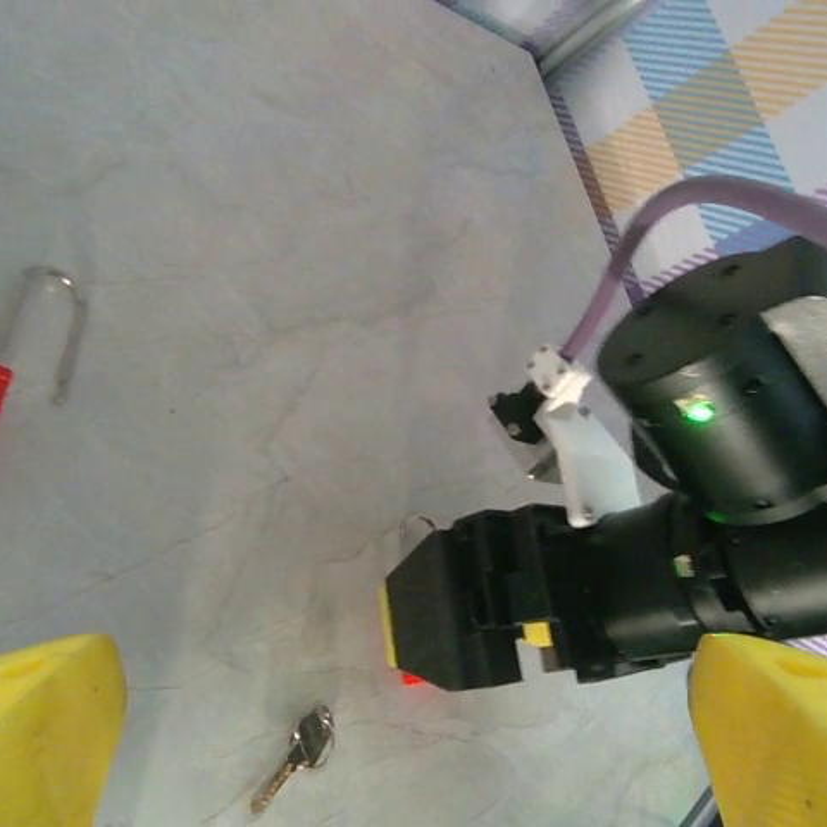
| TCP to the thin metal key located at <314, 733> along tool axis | 13.4 centimetres |
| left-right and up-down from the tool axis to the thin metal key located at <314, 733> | left by 3.8 centimetres and down by 17.9 centimetres |
